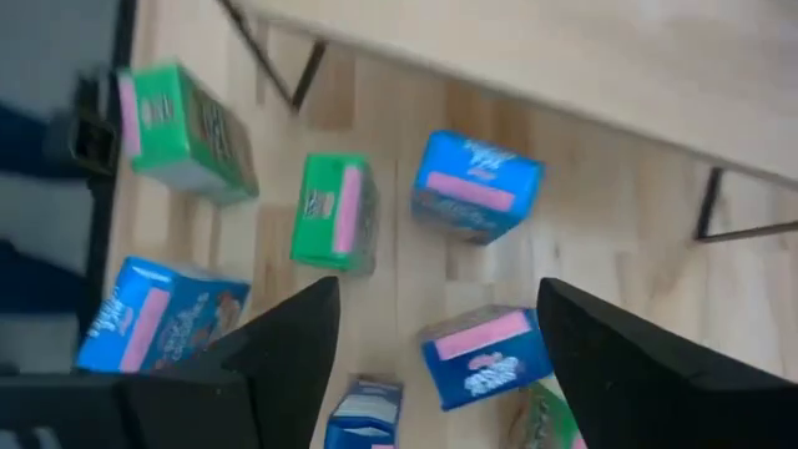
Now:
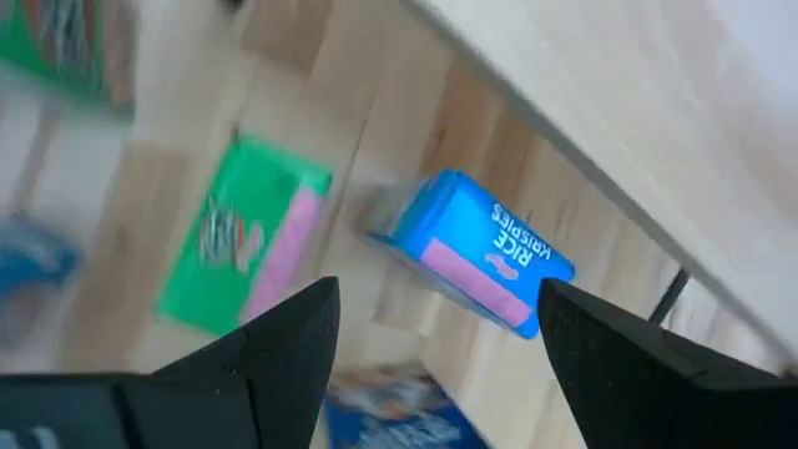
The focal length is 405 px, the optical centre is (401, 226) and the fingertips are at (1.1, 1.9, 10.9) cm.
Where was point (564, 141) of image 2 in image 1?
[489, 90]
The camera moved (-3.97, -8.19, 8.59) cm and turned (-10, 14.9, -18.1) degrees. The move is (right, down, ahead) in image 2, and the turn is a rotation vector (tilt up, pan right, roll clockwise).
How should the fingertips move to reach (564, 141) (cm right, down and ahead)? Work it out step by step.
Match in image 1: (489, 90)
Lens distortion: small
Corrected for the turn = (489, 90) rotated by (10, -14.9, 18.1) degrees = (437, 33)
Shift in x = 437 - 564 = -127 px
Pixels from centre = 437 - 401 = 36 px
Depth = (focal length × move right - pixels from centre × move ahead) / shift = (405 × (-3.97) - 36 × 8.59) / (-127) = (-1607.85 - 309.24) / (-127) = -1917.09 / (-127) = 15.1 cm
Right of the camera = (x - centre x) × depth / focal length = (564 - 401) × 15.1 / 405 = 6.1 cm
Down from the camera = (y - centre y) × depth / focal length = (141 - 226) × 15.1 / 405 = -3.2 cm
Offset = (right, down, depth) - fingertips = (6.1, -3.2, 15.1) - (1.1, 1.9, 10.9) = (5.0, -5.1, 4.2) cm
Is that point where the fingertips would close? no
